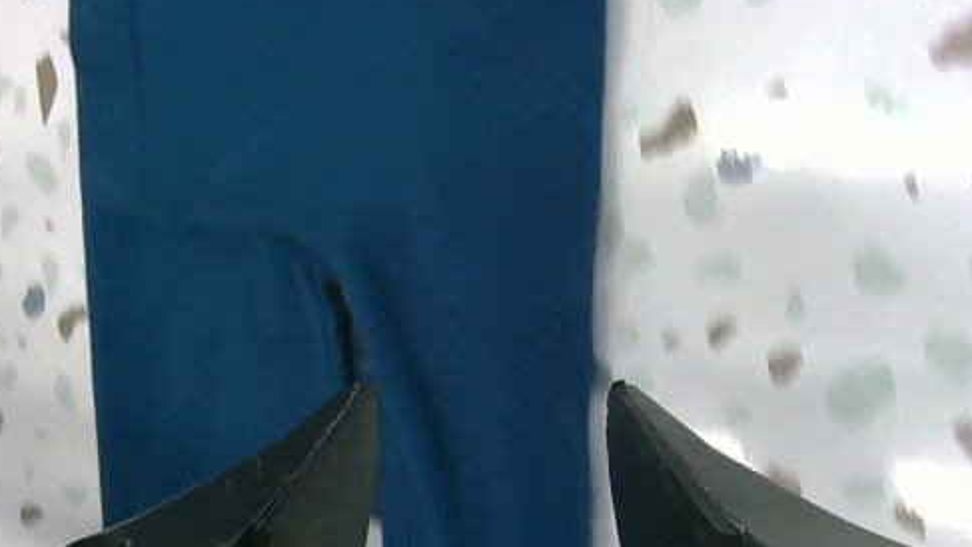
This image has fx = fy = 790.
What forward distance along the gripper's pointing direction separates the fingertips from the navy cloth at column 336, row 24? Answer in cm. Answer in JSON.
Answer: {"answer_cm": 16.0}
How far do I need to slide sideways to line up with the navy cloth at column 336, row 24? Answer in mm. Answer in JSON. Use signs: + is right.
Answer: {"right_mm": -53}
